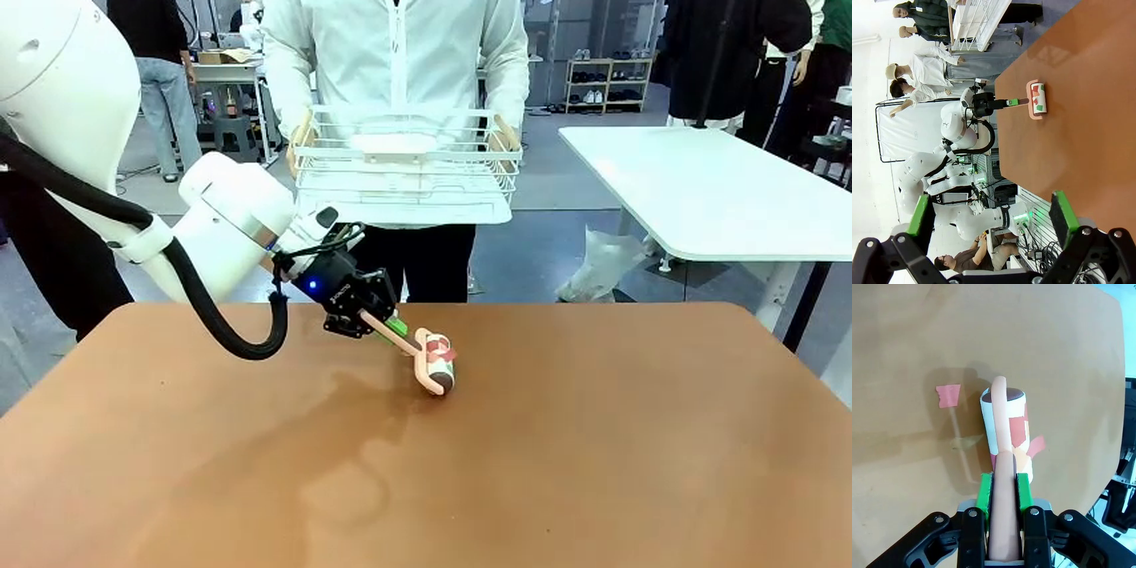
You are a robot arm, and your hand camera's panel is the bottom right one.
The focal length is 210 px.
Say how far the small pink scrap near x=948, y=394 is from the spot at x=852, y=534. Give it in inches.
6.1
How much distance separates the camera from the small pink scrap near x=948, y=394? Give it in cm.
18.7
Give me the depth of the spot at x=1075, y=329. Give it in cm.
32.3
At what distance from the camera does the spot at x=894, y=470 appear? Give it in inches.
6.4
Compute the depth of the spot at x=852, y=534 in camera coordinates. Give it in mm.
139
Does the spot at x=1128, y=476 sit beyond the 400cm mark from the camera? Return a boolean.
False
